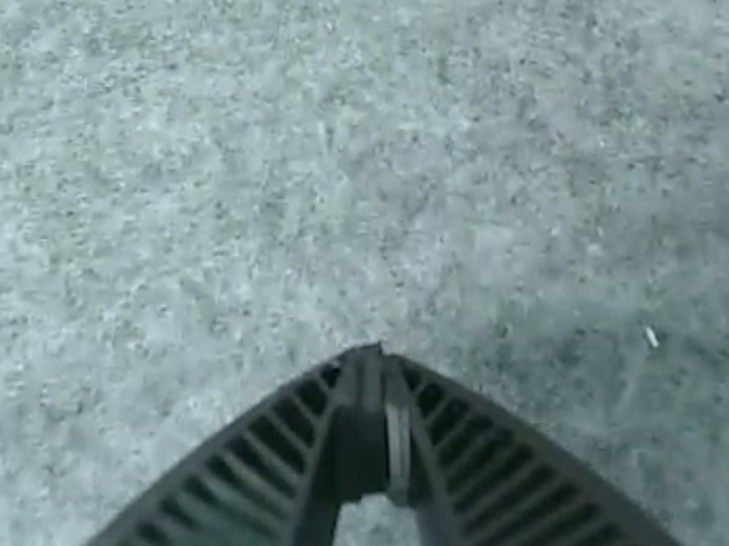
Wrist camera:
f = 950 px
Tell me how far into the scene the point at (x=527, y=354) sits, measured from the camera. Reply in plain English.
The distance between the lens and the point at (x=527, y=354) is 17.6 cm.
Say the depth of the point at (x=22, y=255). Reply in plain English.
Measured from the camera, the point at (x=22, y=255) is 19.2 cm away.
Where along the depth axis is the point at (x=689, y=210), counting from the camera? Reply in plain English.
The camera is separated from the point at (x=689, y=210) by 18.4 cm.
